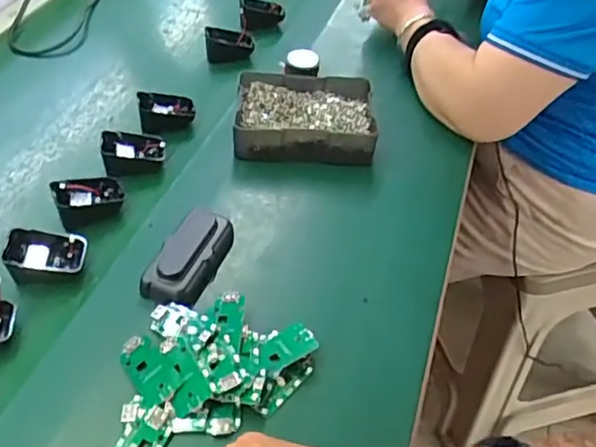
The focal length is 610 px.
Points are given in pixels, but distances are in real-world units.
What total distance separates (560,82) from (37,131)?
0.611 metres

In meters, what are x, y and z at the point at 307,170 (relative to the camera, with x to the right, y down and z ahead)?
(0.010, -0.060, 0.681)

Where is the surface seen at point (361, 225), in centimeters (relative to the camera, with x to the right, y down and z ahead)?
(6.7, 0.1, 65.5)

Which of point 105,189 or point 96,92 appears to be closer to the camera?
point 105,189

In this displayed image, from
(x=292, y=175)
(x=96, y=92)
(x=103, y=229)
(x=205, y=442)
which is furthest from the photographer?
(x=96, y=92)

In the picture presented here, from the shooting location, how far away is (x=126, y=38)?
1337 mm

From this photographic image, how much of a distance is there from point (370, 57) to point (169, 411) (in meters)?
0.587

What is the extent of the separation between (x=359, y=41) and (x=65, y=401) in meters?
0.625

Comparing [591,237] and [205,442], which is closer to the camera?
[205,442]

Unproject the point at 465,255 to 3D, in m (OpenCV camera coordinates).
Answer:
(0.243, 0.045, 0.896)

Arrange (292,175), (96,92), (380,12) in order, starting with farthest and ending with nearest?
(380,12) → (96,92) → (292,175)

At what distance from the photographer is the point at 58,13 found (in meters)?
0.981

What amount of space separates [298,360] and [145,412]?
124mm

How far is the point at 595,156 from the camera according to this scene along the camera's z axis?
783mm

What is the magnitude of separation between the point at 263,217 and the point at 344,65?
1.121 ft

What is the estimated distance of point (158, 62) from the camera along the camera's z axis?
1.438 meters

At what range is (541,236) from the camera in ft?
2.792

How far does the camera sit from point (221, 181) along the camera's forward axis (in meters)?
0.669

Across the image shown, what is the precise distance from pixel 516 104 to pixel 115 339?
1.636 ft

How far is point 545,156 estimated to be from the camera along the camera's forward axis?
80.1cm

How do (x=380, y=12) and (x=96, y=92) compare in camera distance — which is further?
(x=380, y=12)

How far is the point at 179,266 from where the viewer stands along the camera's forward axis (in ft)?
1.761

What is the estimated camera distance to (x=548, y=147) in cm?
79.3
